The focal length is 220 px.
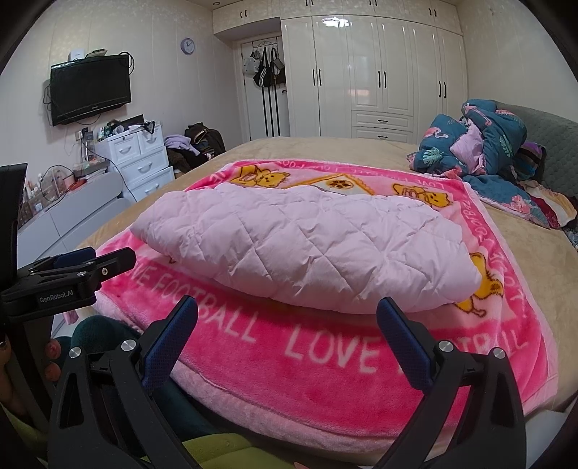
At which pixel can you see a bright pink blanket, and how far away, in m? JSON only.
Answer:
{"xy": [325, 354], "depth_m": 0.245}

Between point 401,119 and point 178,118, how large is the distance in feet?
8.68

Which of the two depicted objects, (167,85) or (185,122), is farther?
(185,122)

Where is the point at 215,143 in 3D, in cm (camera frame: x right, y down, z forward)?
(-80.1, -103.8, 223.0)

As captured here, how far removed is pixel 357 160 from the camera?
1.06 meters

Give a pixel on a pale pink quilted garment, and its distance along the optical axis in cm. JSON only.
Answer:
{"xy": [300, 249], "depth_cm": 28.7}

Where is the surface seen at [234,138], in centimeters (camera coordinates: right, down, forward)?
(-85.8, -158.6, 326.9)

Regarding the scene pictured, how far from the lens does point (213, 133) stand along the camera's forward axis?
225.4cm

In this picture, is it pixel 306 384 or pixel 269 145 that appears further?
pixel 269 145

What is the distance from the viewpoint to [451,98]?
1771 millimetres

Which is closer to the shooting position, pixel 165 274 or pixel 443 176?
pixel 165 274

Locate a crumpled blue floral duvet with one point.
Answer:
[487, 155]

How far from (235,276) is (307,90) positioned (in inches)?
108.96

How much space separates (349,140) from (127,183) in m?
1.73

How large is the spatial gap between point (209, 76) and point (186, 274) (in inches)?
121.53

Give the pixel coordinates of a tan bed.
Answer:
(523, 245)

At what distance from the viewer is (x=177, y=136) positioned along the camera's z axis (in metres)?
1.76

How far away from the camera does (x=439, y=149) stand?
2.624ft

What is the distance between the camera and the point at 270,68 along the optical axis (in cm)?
266.3

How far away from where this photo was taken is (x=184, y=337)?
0.309ft

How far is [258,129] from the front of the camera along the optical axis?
3.37 meters
